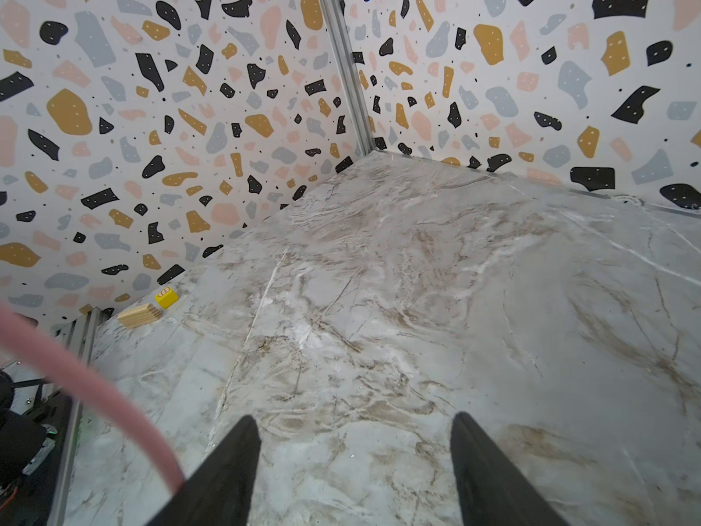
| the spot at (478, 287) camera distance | 35.0 cm |
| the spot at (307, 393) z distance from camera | 32.1 cm |
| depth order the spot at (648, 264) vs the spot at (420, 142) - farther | The spot at (420, 142) |
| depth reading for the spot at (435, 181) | 56.0 cm |
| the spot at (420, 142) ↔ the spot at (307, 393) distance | 56.2 cm |
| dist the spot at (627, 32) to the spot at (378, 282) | 39.0 cm |
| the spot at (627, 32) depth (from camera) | 32.3 cm |
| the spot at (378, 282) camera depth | 41.1 cm |
